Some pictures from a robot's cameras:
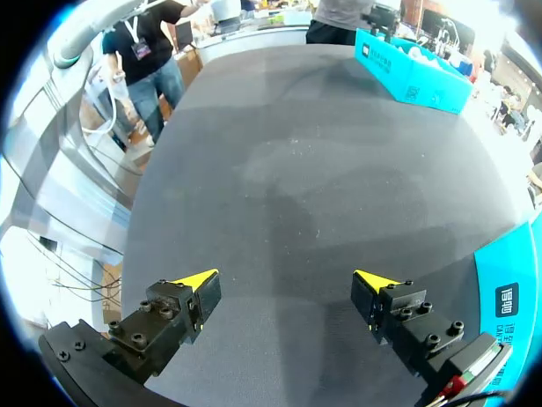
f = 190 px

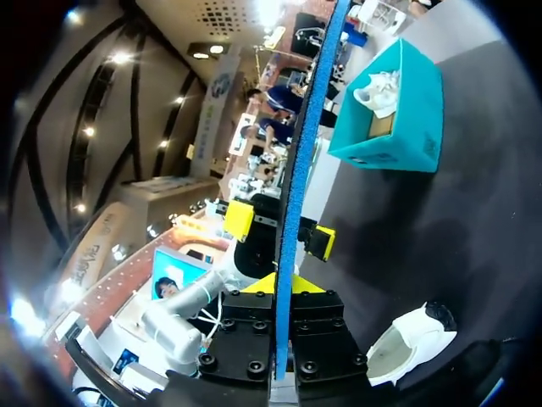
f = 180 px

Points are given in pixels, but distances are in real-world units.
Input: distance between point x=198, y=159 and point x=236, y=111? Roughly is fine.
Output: The Euclidean distance from point x=198, y=159 to point x=236, y=111 measures 235 centimetres.
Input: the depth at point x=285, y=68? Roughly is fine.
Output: The range from the camera to point x=285, y=68 is 486 centimetres.
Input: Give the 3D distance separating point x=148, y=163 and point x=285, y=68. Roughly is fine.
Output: Measured in 3D, the distance from point x=148, y=163 to point x=285, y=68 is 583 centimetres.
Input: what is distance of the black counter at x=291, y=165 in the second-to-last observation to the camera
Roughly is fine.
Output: From the lens, the black counter at x=291, y=165 in the second-to-last observation is about 30 centimetres away.
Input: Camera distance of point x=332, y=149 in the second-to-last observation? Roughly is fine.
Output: Point x=332, y=149 in the second-to-last observation sits 30 centimetres from the camera.
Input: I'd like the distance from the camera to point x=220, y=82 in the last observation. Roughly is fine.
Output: Looking through the camera, point x=220, y=82 in the last observation is about 497 centimetres away.
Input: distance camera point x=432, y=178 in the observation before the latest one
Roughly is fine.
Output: From where the picture was taken, point x=432, y=178 in the observation before the latest one is about 24 centimetres away.
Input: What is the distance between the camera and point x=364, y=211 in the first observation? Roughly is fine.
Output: Relative to the camera, point x=364, y=211 in the first observation sits at a depth of 24 centimetres.
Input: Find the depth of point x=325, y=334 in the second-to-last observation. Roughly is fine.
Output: Looking through the camera, point x=325, y=334 in the second-to-last observation is about 18 centimetres away.
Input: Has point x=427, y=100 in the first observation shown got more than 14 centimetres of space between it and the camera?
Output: yes
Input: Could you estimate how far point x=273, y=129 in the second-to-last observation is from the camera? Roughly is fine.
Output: Seen from the camera, point x=273, y=129 in the second-to-last observation lies at a depth of 34 centimetres.
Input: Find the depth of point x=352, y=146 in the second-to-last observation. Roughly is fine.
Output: The distance from the camera to point x=352, y=146 in the second-to-last observation is 30 centimetres.
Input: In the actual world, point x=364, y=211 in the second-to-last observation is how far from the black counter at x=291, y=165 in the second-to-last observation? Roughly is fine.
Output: A straight line from point x=364, y=211 in the second-to-last observation to the black counter at x=291, y=165 in the second-to-last observation would be 13 centimetres long.
